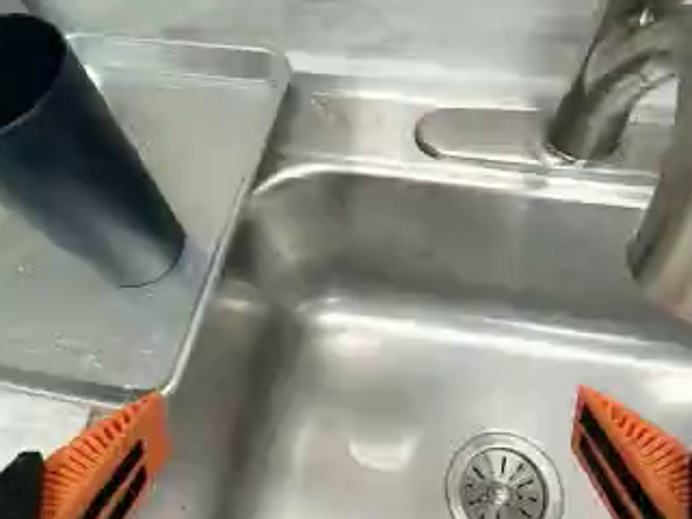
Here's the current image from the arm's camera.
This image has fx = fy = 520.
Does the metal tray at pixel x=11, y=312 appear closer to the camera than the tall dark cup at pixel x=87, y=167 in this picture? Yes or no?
no
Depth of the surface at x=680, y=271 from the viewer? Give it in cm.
It's 17.3 cm away.
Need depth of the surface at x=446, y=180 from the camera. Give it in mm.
420 mm or so.
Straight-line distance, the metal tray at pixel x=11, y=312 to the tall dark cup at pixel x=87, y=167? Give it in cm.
Best guess: 17.2 cm.
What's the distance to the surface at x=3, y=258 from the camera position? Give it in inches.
Maybe 16.3 in.
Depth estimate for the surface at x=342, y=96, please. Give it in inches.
Around 18.5 in.
